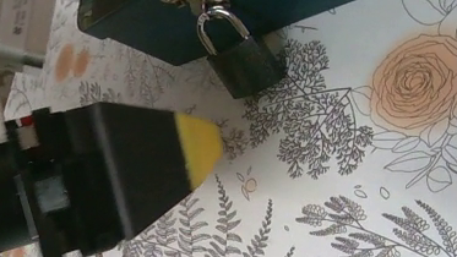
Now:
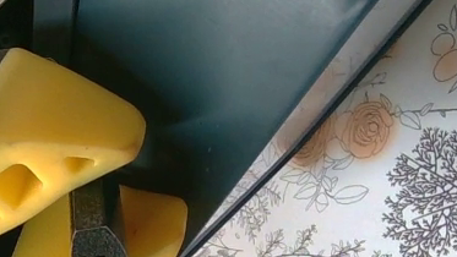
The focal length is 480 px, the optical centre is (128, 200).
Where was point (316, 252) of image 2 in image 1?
hidden
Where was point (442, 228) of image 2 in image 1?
[280, 114]
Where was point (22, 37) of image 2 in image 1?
out of view
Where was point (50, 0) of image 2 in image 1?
moved
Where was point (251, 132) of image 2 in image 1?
moved
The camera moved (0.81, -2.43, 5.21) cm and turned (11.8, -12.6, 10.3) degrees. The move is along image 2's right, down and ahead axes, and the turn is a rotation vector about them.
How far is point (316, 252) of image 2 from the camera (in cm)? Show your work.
Match in image 1: hidden, so can't triangulate
Depth by eye ≈ 24.0 cm
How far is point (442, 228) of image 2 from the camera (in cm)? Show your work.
Match in image 1: (280, 114)
Lens distortion: too large to triangulate
Depth by eye ≈ 17.8 cm
